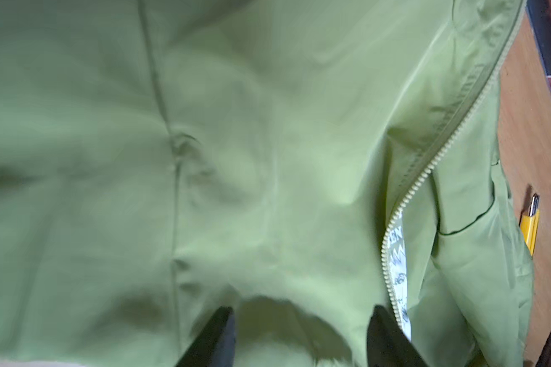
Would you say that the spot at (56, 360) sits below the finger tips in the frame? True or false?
True.
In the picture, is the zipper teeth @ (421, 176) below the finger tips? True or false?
False.
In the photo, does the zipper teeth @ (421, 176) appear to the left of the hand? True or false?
False.
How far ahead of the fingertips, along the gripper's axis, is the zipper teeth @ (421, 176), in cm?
Still 10.3cm.
